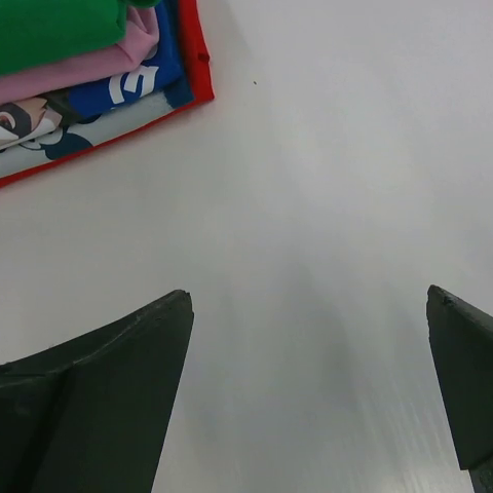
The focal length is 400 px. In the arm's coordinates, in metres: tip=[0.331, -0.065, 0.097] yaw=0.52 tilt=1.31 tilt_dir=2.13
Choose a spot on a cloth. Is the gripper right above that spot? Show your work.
Cloth: pixel (121, 57)
Spot straight below the gripper: (327, 341)
Offset right in the image ≈ -0.111 m
Offset up in the image ≈ 0.155 m
Image right, in the arm's axes = (cos(yaw), sin(yaw)) = (cos(0.52), sin(0.52)) = (0.868, 0.497)
Image up, in the arm's axes = (-sin(yaw), cos(yaw)) = (-0.497, 0.868)
Move = offset right × image right + offset up × image up = -0.111 × (0.868, 0.497) + 0.155 × (-0.497, 0.868) = (-0.173, 0.079) m
Goal = tip + move = (0.331, -0.065) + (-0.173, 0.079) = (0.158, 0.014) m
Distance to move = √((-0.173)² + 0.079²) = 0.190 m
Lined up (within 0.02 m)? 0.190 ≥ 0.02, so no
